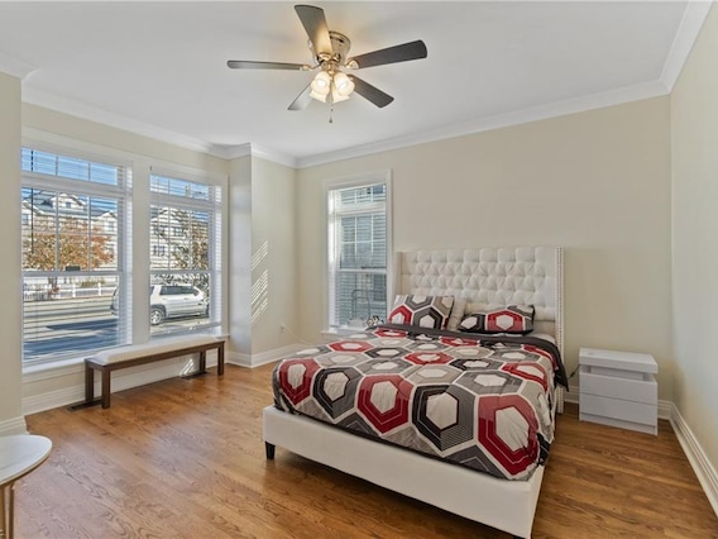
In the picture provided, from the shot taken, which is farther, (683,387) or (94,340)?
(94,340)

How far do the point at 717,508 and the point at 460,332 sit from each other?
190cm

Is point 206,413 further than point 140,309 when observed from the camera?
No

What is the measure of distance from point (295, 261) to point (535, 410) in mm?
4203

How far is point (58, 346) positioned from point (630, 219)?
5.40 metres

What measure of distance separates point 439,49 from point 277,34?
1.12 meters

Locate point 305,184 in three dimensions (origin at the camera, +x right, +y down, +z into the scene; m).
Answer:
(-0.79, -1.26, 5.41)

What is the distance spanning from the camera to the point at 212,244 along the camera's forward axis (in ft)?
16.2

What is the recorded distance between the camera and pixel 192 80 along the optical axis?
306 centimetres

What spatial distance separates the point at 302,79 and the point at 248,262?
252 cm

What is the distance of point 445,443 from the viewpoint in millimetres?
1819

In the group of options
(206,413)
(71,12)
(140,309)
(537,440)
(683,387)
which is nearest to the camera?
(537,440)

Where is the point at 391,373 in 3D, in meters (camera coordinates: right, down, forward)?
(0.19, 0.62, 2.18)

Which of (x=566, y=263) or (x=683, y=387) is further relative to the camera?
(x=566, y=263)

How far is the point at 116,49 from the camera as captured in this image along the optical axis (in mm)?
2638

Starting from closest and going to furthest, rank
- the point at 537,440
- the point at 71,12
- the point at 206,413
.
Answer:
the point at 537,440 → the point at 71,12 → the point at 206,413

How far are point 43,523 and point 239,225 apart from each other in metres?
3.55

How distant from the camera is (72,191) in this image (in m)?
3.60

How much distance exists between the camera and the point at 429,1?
213cm

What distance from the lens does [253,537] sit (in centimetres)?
179

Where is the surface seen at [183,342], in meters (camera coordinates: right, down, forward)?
(-1.97, 0.82, 4.16)

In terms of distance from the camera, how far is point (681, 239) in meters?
2.73

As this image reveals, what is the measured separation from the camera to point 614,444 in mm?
2634
